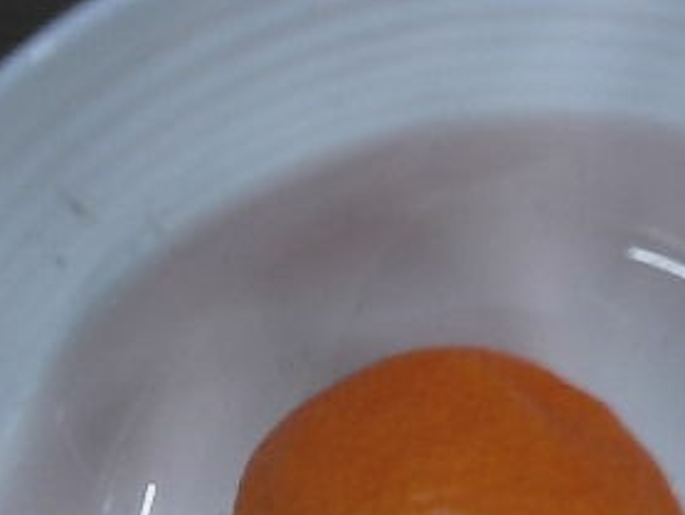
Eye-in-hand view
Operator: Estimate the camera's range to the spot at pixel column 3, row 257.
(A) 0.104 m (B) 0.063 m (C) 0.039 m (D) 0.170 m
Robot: (D) 0.170 m
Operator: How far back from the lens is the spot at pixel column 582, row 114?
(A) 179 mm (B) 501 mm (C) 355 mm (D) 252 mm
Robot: (A) 179 mm
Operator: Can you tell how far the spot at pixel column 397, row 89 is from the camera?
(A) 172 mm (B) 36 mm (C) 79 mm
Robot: (A) 172 mm
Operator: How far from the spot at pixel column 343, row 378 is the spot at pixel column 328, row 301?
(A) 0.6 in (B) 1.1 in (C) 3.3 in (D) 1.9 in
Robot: (A) 0.6 in
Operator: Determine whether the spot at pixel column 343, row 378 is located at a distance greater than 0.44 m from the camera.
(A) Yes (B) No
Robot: (B) No
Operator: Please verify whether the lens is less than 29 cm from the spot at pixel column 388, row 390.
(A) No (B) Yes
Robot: (B) Yes
